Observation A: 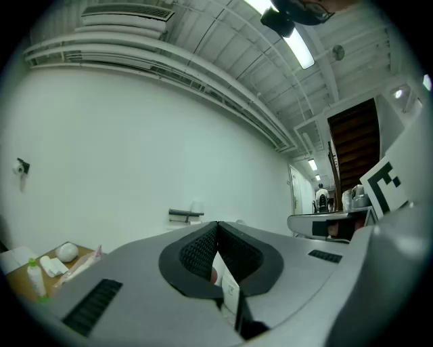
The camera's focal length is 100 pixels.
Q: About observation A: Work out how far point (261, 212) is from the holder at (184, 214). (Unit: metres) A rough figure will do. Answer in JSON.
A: {"result_m": 1.2}
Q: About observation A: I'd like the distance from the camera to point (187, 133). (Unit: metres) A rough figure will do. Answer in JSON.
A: {"result_m": 1.1}
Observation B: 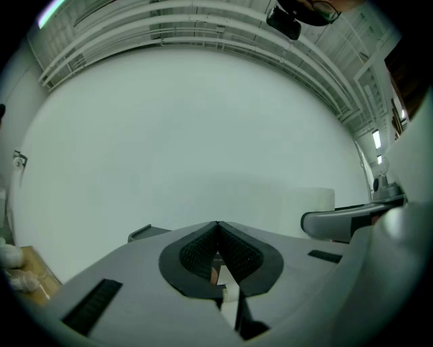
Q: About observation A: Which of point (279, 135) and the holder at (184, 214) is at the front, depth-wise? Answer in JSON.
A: {"result": "holder at (184, 214)"}
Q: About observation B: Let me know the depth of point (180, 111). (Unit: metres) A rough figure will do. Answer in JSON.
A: {"result_m": 0.3}
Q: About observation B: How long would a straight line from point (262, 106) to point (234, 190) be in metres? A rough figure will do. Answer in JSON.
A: {"result_m": 0.4}
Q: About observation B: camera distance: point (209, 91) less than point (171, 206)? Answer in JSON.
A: {"result": false}
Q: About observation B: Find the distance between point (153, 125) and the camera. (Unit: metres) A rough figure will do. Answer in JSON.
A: {"result_m": 0.3}
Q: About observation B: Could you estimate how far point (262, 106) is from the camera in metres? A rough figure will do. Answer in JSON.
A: {"result_m": 0.4}
